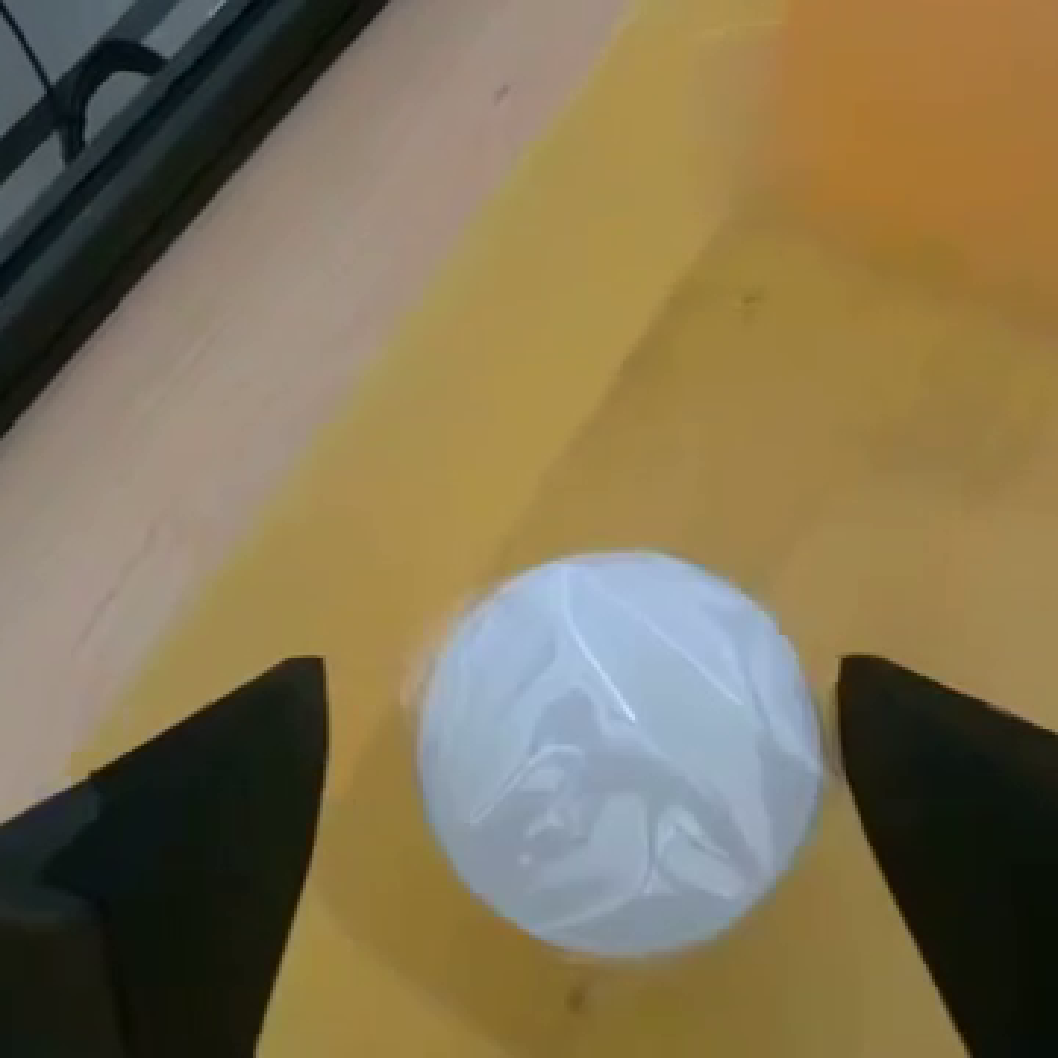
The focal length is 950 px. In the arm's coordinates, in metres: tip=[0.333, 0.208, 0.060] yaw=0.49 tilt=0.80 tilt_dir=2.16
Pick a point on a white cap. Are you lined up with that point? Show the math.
White cap: at (615, 756)
Where the gripper would land if lowered vertically: (589, 703)
Gap right in the picture ~ 0.003 m
Gap up in the picture ~ -0.007 m
Picture right, in the arm's axes = (cos(yaw), sin(yaw)) = (cos(0.49), sin(0.49)) = (0.882, 0.471)
Picture up, in the arm's axes = (-sin(yaw), cos(yaw)) = (-0.471, 0.882)
Move = gap right * picture right + gap up * picture up = 0.003 * (0.882, 0.471) + (-0.007) * (-0.471, 0.882) = (0.006, -0.005) m
New position = tip + move = (0.333, 0.208) + (0.006, -0.005) = (0.339, 0.203) m
Length of the move = sqrt(0.006**2 + (-0.005)**2) = 0.008 m
Lined up (within 0.02 m)? 0.008 < 0.02, so yes
